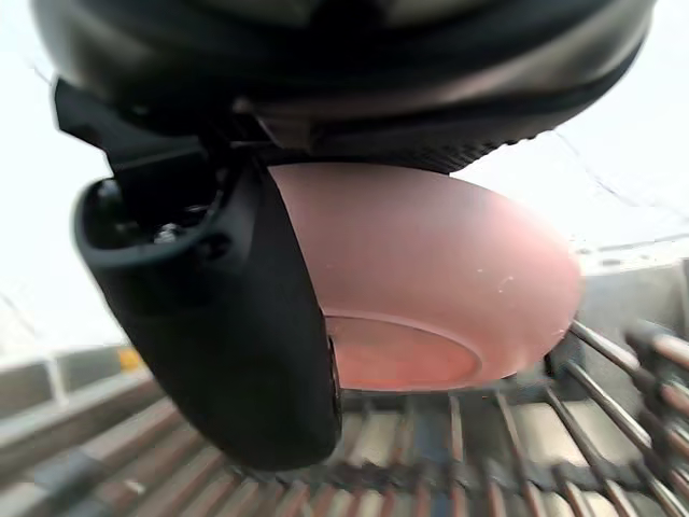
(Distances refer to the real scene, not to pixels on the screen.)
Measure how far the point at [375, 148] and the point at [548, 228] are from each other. 6.4 centimeters
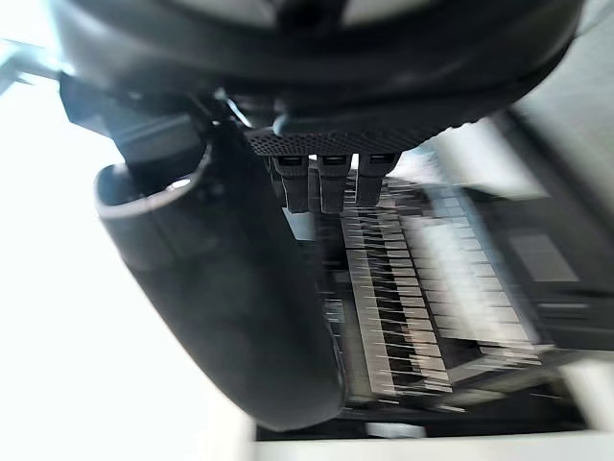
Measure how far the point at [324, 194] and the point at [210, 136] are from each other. 10.5 centimeters
